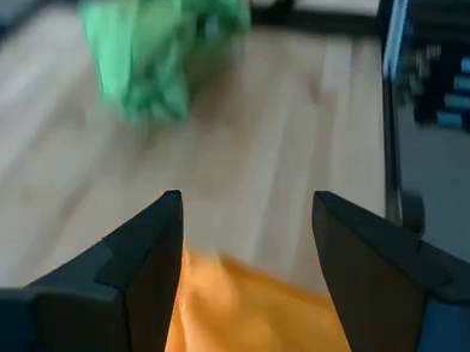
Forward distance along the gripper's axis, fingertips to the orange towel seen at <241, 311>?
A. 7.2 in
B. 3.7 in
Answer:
B. 3.7 in
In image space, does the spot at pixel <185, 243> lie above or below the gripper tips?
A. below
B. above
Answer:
A. below
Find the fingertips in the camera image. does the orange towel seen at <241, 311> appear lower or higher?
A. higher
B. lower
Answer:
B. lower
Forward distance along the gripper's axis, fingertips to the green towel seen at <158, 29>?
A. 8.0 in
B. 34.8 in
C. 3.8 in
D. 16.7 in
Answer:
D. 16.7 in
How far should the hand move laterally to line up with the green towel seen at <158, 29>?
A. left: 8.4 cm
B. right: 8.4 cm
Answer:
A. left: 8.4 cm
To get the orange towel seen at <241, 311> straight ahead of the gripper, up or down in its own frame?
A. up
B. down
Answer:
B. down
